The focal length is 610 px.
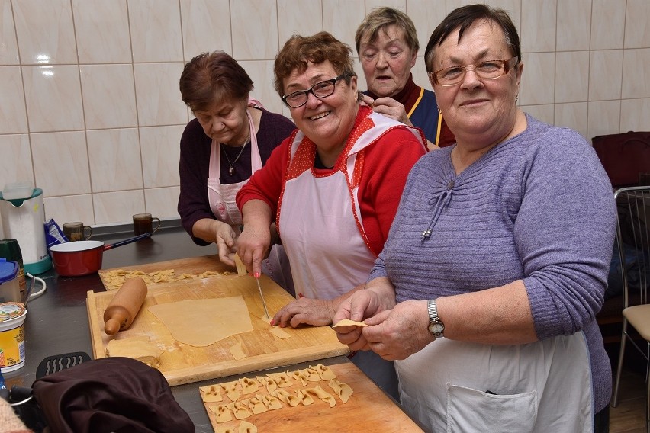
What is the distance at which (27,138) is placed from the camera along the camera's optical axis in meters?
2.79

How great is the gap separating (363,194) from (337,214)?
0.30 ft

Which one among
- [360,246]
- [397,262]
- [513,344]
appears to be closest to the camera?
[513,344]

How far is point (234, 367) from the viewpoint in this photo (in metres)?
1.31

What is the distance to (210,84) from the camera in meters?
1.99

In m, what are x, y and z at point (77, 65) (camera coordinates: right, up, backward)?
(-1.14, 0.69, -2.81)

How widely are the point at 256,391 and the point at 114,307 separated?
523 millimetres

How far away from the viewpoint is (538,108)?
142 inches

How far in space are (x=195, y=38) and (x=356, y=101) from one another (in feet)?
5.16

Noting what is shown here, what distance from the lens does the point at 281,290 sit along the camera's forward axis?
186cm

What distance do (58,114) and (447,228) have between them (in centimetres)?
222

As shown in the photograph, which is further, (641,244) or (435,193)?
(641,244)

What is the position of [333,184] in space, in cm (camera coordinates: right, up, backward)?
(2, 9, -166)

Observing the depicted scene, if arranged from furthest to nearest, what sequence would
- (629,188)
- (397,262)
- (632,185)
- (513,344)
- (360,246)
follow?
(632,185) → (629,188) → (360,246) → (397,262) → (513,344)

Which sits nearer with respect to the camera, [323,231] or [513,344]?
[513,344]

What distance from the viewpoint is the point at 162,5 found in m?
2.90

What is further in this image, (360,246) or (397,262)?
(360,246)

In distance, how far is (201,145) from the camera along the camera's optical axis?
2287mm

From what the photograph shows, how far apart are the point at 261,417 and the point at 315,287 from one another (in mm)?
669

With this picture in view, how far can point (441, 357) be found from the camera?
1244 mm

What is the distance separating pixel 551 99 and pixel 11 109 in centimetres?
289

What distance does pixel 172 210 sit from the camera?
3.09m

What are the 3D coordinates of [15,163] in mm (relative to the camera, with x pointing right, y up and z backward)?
(-1416, 243, -2787)
